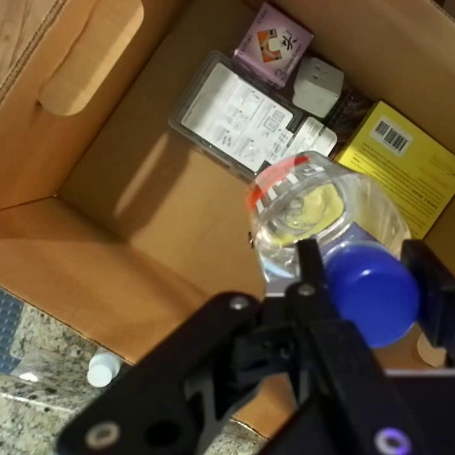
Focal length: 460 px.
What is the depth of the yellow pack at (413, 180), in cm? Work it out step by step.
True size ≈ 14.1 cm
Edge pixels: (353, 134), (446, 205)
Size in pixels = sqrt((446 - 353)^2 + (205 - 134)^2) = 117 px
Distance = focal length * true size / size in pixels = 460 * 14.1 / 117 = 55.4 cm
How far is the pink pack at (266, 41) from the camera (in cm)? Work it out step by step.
True size ≈ 6.1 cm
Edge pixels: (247, 30), (299, 61)
Size in pixels = sqrt((299 - 247)^2 + (61 - 30)^2) = 61 px
Distance = focal length * true size / size in pixels = 460 * 6.1 / 61 = 46.0 cm
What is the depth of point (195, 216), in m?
0.56
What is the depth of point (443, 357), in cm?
39.9
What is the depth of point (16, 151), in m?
0.35
